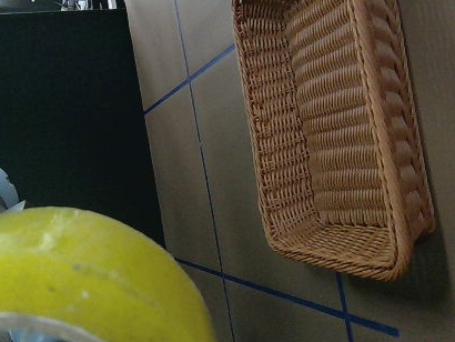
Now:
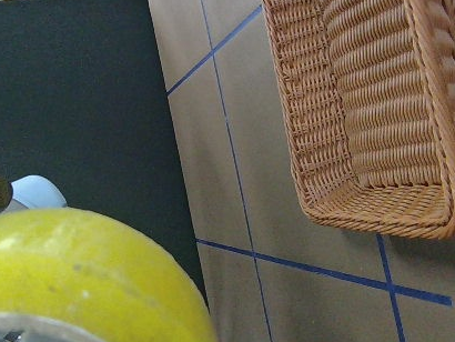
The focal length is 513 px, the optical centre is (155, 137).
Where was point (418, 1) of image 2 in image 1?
[371, 67]
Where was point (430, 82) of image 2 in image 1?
[379, 141]
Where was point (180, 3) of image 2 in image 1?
[159, 29]
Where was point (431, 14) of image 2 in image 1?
[382, 79]
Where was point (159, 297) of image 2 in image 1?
moved
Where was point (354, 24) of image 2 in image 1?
[319, 74]
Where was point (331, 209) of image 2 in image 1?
[293, 242]
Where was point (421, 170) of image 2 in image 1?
[374, 213]
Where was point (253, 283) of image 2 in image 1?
[221, 303]
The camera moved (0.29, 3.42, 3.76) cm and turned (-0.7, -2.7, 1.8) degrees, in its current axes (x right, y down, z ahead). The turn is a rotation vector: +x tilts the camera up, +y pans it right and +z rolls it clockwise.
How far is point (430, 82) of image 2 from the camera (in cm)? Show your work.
Same point in image 1: (379, 141)
Lens distortion: small
Corrected for the turn = (379, 141) rotated by (0.7, 2.7, -1.8) degrees = (408, 127)
Shift in y = 127 − 82 = 45 px
Pixels from centre = 127 − 137 = -10 px
Depth = (focal length × move down − pixels from centre × move ahead) / shift = (513 × 3.42 − (-10) × 3.76) / 45 = (1754.46 − (-37.6)) / 45 = 1792.06 / 45 = 39.8 cm
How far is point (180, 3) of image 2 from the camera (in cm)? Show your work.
Same point in image 1: (159, 29)
Lens distortion: small
Corrected for the turn = (159, 29) rotated by (0.7, 2.7, -1.8) degrees = (180, 22)
Shift in y = 22 − 3 = 19 px
Pixels from centre = 22 − 137 = -115 px
Depth = (focal length × move down − pixels from centre × move ahead) / shift = (513 × 3.42 − (-115) × 3.76) / 19 = (1754.46 − (-432.4)) / 19 = 2186.86 / 19 = 115.1 cm
